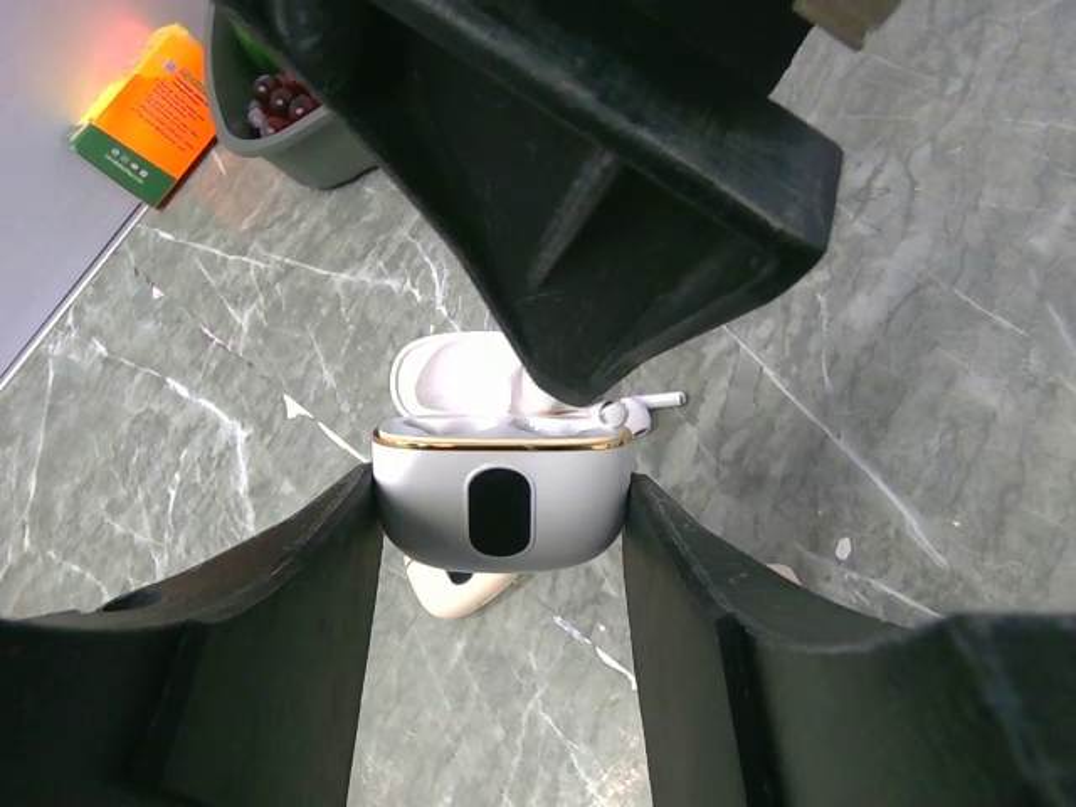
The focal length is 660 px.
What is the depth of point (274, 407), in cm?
38.9
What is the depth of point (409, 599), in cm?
30.3
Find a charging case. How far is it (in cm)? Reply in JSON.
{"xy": [506, 491], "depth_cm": 12.8}
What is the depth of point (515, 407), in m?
0.146
